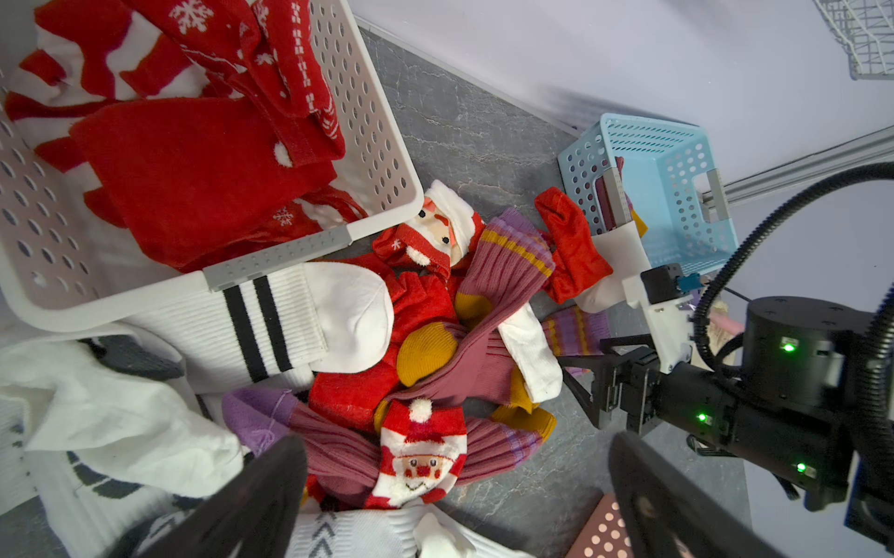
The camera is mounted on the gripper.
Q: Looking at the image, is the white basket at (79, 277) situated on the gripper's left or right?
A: left
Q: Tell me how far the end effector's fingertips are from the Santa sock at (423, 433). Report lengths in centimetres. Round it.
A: 18
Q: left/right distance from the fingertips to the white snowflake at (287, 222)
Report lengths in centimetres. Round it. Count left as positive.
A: 13
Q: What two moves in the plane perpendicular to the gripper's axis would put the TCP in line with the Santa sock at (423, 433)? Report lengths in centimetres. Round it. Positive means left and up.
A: (2, -14)
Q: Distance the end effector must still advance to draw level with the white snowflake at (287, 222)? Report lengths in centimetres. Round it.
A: 17
